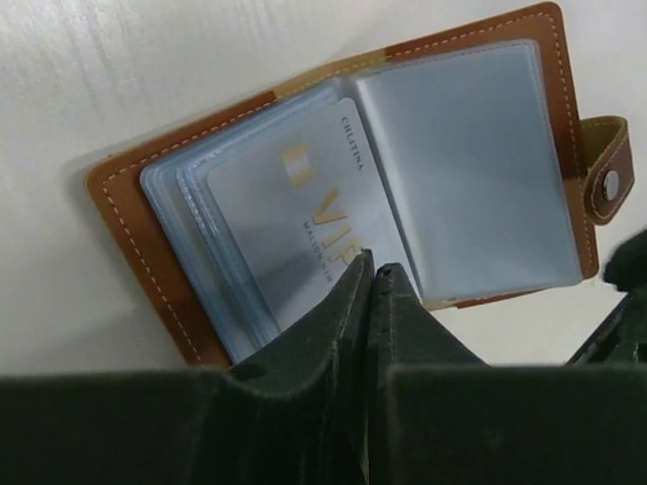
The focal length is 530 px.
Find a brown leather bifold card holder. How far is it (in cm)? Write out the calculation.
Location: (459, 119)
Edge pixels: (129, 264), (626, 124)
Size in pixels = sqrt((626 - 129)^2 + (264 - 124)^2) = 516 px
True size ≈ 15.5 cm
Distance from the camera = focal length * true size / size in pixels = 530 * 15.5 / 516 = 15.9 cm
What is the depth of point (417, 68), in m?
0.164
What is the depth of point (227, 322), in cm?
14.4
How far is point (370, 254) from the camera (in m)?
0.167
